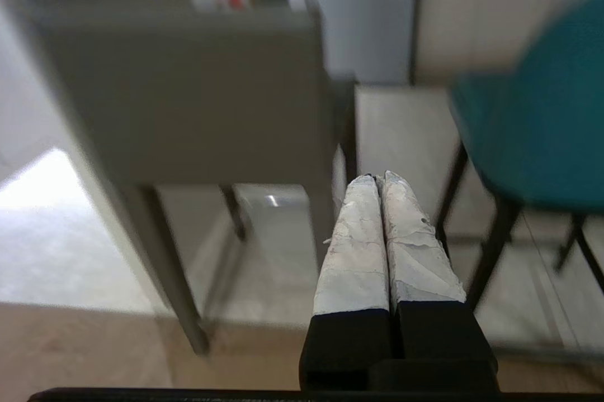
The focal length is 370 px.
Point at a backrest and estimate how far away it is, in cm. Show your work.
Location: (194, 87)
Edges: (60, 91), (326, 91)
Span in the image = 326 - 60 = 266 px
True span ≈ 36.6 cm
Depth = focal length · true span / span in the image = 370 · 36.6 / 266 = 50.9 cm
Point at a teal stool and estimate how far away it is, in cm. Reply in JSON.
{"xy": [581, 127], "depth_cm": 41.7}
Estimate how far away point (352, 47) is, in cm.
219.2
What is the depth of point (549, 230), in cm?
126.0
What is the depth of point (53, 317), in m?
1.02
